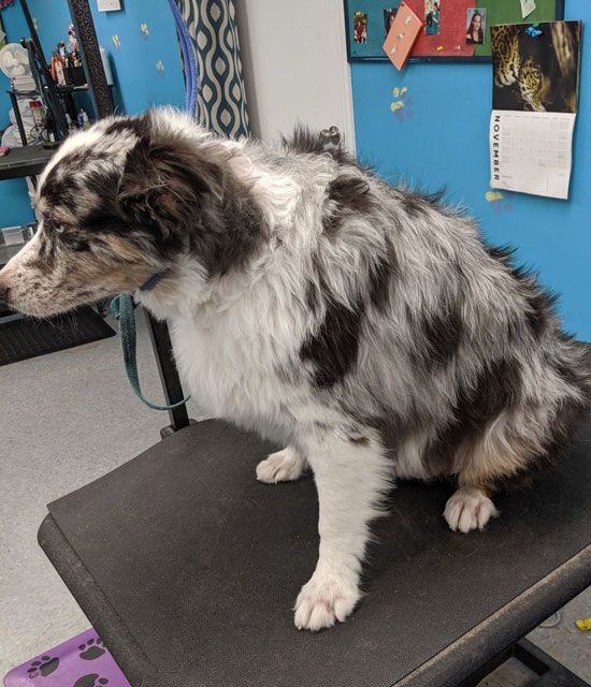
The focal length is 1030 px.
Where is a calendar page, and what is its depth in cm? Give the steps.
Pixel: (533, 105)
Edge pixels: (529, 191), (539, 24)
Apparent span = √((539 - 529)² + (191 - 24)²) = 167 px
True span ≈ 57.0 cm
Distance = focal length · true span / apparent span = 1030 · 57.0 / 167 = 351.6 cm
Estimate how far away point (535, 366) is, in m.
2.443
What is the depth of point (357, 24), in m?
4.144
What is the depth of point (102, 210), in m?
2.139
